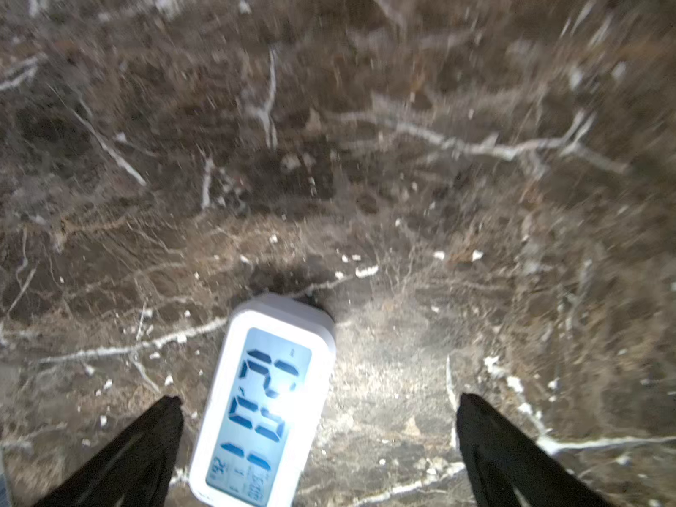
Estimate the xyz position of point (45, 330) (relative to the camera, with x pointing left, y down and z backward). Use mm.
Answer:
(256, 63, -228)

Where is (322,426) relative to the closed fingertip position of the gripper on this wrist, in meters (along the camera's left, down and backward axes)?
(0.006, 0.086, -0.144)

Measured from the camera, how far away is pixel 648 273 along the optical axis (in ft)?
0.788

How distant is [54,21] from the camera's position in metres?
0.214

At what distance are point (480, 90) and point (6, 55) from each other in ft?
1.295

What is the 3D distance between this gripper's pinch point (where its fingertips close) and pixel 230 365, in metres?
0.114

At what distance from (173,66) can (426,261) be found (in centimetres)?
25.5

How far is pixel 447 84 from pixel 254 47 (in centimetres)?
15.5

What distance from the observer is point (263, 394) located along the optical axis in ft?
0.621

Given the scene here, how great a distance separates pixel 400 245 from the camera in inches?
9.20

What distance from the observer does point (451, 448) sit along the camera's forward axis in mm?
244

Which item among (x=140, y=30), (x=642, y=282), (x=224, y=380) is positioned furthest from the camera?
(x=642, y=282)

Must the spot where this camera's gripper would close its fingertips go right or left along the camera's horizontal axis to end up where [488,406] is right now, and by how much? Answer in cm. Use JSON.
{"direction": "right", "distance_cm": 5.2}

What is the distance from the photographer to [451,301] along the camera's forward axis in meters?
0.237

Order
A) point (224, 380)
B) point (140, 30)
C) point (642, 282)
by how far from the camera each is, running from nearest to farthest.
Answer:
point (224, 380) < point (140, 30) < point (642, 282)

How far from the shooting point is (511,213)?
0.235 m

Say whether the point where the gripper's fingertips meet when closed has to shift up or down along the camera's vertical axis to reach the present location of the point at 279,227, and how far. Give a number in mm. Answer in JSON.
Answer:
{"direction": "up", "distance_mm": 68}

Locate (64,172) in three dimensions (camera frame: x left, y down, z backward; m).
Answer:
(0.234, -0.065, -0.221)

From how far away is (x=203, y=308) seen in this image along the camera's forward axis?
0.760ft

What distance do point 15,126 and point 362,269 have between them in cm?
31.7

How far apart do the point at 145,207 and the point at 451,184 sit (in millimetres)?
252

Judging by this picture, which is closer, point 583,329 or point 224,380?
point 224,380

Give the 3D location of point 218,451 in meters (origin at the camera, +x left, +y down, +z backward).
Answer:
(0.082, 0.126, -0.190)

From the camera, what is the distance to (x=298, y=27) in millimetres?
221

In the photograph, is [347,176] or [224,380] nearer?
[224,380]

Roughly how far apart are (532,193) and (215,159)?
25.3cm

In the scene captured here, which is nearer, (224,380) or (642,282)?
(224,380)
